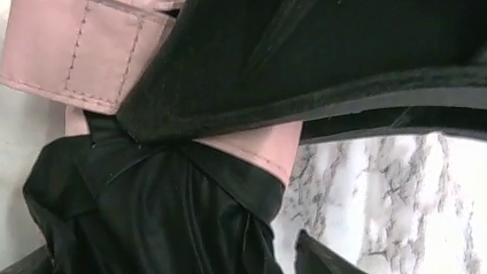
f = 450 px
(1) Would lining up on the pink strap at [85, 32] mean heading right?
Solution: No
